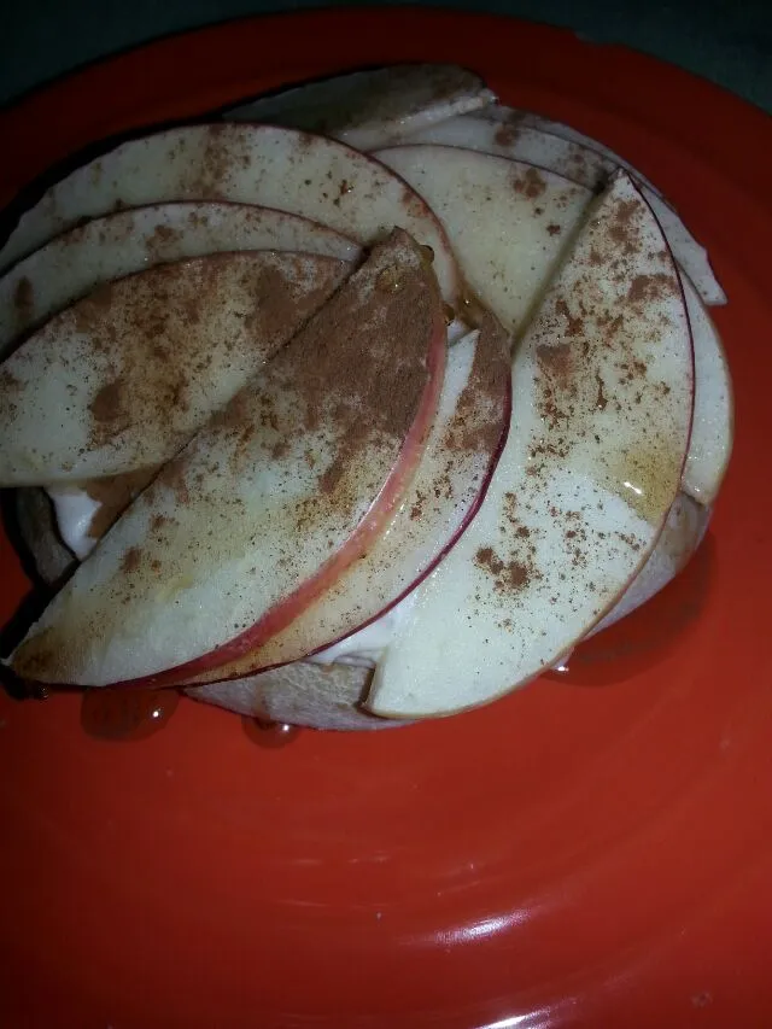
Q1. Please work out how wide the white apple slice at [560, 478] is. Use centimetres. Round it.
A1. 2 centimetres

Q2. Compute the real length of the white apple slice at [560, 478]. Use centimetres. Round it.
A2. 7 centimetres

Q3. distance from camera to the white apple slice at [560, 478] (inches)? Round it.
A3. 7 inches

